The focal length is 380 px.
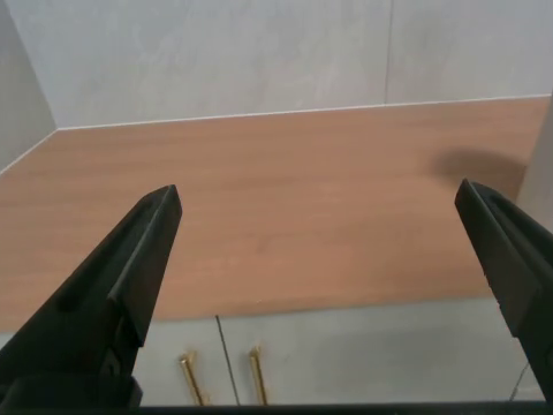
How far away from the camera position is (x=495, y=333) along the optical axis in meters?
0.430

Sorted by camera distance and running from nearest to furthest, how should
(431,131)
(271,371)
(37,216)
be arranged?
(271,371) < (37,216) < (431,131)

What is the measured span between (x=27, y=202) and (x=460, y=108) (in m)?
0.874

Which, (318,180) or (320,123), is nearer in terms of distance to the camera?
(318,180)

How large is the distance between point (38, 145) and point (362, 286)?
750 mm

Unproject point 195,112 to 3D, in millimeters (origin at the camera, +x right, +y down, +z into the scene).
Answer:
(-188, -222, 879)

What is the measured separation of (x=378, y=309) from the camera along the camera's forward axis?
1.302 feet

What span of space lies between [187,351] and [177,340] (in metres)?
0.022

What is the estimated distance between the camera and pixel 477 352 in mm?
451

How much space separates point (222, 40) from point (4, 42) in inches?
16.02

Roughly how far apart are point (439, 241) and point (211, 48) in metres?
0.627

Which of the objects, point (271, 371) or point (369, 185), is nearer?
point (271, 371)

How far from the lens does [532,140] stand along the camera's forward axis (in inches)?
26.15

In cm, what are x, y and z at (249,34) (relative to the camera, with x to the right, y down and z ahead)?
(-5.6, -36.6, 79.0)

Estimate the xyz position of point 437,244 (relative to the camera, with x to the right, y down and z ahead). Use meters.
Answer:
(0.188, 0.044, 0.426)

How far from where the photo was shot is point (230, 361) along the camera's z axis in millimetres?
447

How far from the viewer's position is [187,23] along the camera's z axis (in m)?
0.776

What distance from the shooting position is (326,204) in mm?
520

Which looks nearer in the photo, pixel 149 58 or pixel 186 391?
pixel 186 391

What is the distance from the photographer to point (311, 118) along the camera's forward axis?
0.840 meters

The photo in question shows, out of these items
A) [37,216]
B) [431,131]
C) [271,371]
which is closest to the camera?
[271,371]

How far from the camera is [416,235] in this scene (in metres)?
0.444

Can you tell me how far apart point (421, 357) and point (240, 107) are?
652 mm
